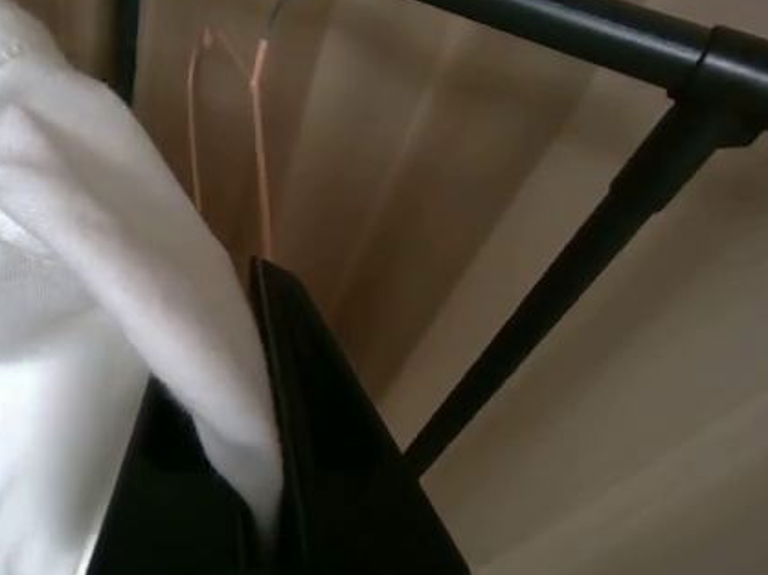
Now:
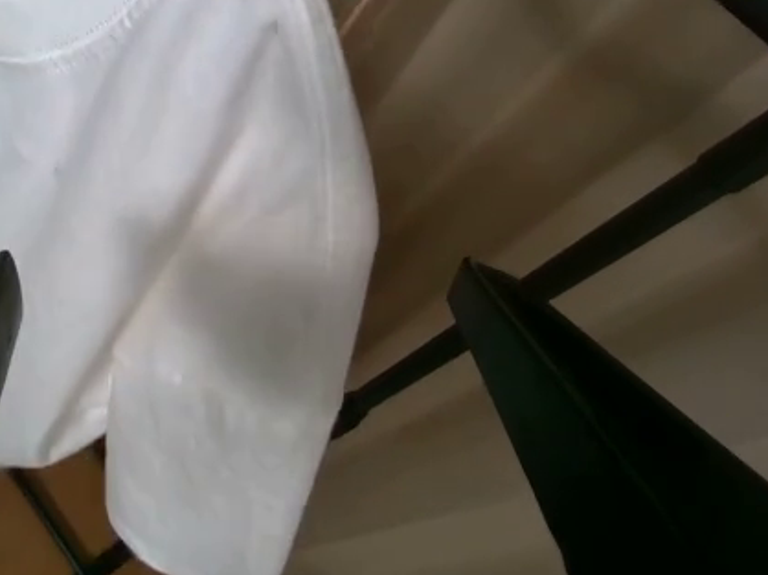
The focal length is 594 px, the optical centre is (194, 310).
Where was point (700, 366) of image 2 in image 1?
[689, 334]
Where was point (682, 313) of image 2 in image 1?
[647, 290]
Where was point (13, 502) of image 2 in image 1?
out of view
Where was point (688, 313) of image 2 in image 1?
[652, 289]
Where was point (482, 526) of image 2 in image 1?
[557, 549]
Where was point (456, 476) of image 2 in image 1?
[509, 509]
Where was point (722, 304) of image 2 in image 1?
[680, 271]
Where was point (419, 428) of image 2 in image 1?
[453, 473]
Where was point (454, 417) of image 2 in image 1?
[481, 452]
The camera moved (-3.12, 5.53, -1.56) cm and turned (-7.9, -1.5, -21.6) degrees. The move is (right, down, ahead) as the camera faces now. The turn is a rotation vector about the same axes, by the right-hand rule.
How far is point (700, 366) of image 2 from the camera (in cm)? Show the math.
In image 1: (689, 334)
Lens distortion: too large to triangulate
Depth by eye ≈ 47.2 cm
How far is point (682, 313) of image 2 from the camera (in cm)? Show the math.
In image 1: (647, 290)
Lens distortion: too large to triangulate
Depth by eye ≈ 47.1 cm
